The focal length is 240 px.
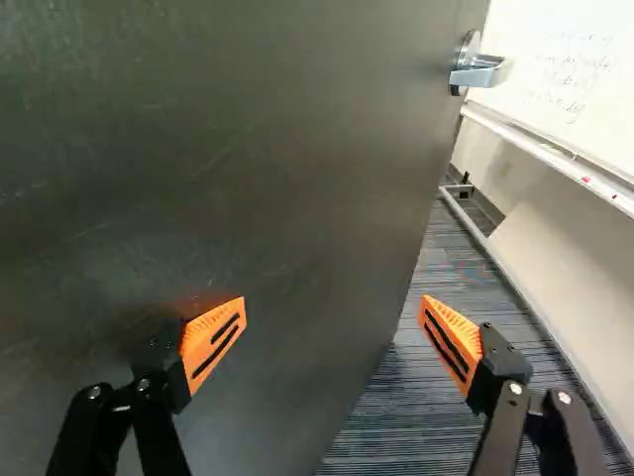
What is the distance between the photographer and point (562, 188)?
1.024 m

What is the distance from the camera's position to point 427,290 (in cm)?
126.0

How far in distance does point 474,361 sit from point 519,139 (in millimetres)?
1281

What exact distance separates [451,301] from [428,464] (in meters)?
0.693

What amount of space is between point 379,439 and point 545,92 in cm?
145.1

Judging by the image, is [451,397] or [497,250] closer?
[451,397]

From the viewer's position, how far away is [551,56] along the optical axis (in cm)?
86.2

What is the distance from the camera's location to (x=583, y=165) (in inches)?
30.71

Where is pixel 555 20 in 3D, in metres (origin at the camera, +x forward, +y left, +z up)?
(0.826, -0.854, 0.848)

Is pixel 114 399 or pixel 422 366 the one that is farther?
pixel 422 366

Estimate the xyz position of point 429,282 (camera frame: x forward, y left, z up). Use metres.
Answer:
(1.300, -0.572, -0.187)

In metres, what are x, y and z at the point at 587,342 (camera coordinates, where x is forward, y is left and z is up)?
(0.861, -0.995, -0.359)

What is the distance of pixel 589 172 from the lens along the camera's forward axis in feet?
2.458

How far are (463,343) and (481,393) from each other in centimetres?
2.3

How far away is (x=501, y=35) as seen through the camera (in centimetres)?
111.2

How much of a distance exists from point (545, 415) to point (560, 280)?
1281mm

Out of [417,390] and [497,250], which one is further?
[497,250]

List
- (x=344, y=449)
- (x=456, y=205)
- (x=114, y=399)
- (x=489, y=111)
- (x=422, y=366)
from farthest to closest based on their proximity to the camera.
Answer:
1. (x=456, y=205)
2. (x=489, y=111)
3. (x=422, y=366)
4. (x=344, y=449)
5. (x=114, y=399)

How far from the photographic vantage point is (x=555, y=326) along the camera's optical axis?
985 mm

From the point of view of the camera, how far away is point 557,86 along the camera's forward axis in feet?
2.797

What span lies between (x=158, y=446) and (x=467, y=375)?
138 millimetres

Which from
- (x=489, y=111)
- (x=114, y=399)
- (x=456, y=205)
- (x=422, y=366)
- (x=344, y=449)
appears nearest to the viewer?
(x=114, y=399)

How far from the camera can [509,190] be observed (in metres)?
1.509
